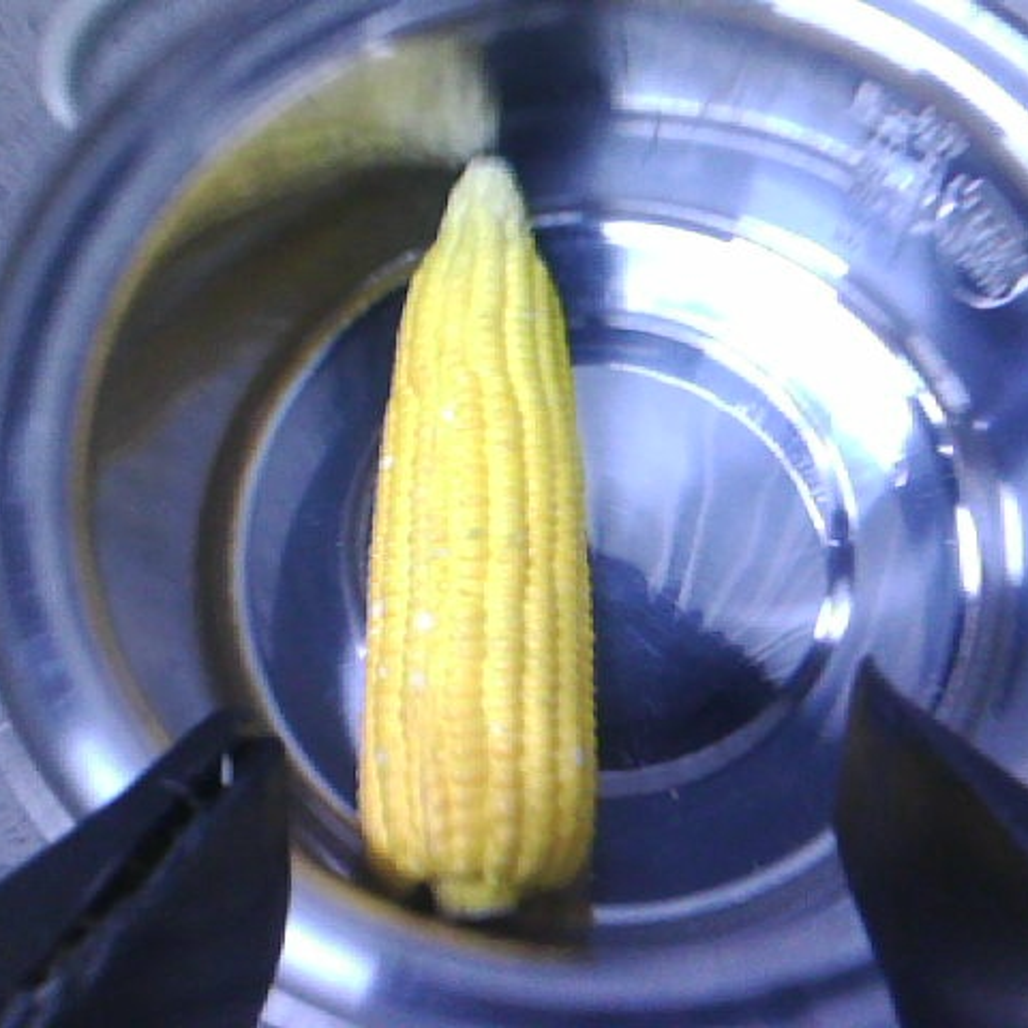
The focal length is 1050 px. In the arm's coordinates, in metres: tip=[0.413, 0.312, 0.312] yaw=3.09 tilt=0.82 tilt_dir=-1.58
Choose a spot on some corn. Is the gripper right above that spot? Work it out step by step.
Corn: pixel (478, 744)
Spot straight below the gripper: (584, 882)
Error right in the image ≈ -0.019 m
Error up in the image ≈ 0.023 m
Image right, in the arm's axes = (cos(yaw), sin(yaw)) = (cos(3.09), sin(3.09)) = (-0.999, 0.052)
Image up, in the arm's axes = (-sin(yaw), cos(yaw)) = (-0.052, -0.999)
Move = error right * image right + error up * image up = -0.019 * (-0.999, 0.052) + 0.023 * (-0.052, -0.999) = (0.018, -0.024) m
Goal = tip + move = (0.413, 0.312) + (0.018, -0.024) = (0.431, 0.288) m
Distance to move = sqrt(0.018^2 + (-0.024)^2) = 0.030 m
Lined up (within 0.02 m)? 0.030 >= 0.02, so no
